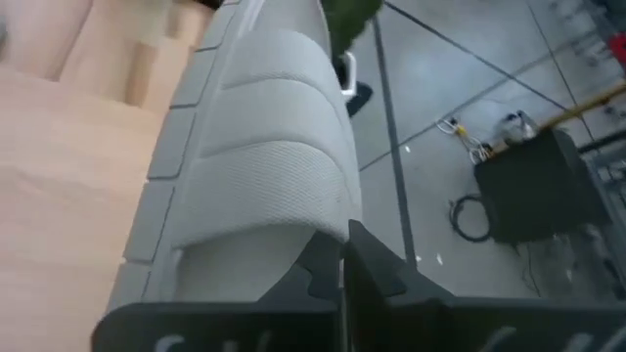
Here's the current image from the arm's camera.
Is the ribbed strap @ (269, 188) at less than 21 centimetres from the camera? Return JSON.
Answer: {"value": true}
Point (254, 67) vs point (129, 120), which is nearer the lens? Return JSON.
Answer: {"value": "point (254, 67)"}
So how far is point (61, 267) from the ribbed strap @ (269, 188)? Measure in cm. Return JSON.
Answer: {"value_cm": 19.1}
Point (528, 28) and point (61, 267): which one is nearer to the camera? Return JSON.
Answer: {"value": "point (61, 267)"}
